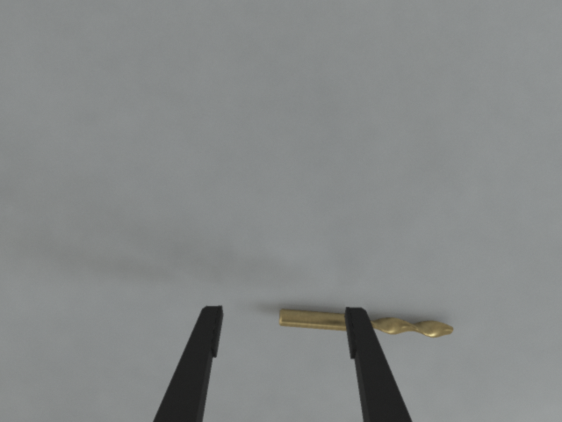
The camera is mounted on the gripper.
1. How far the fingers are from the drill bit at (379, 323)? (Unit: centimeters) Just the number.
3.9
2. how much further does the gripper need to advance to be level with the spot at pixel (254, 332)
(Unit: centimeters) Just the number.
1.1
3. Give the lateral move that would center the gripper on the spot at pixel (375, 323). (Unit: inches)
1.3 to the right
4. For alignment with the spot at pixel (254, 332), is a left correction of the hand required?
Yes.
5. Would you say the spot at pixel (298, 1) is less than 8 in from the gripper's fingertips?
Yes.
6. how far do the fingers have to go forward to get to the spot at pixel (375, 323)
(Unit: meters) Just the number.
0.006
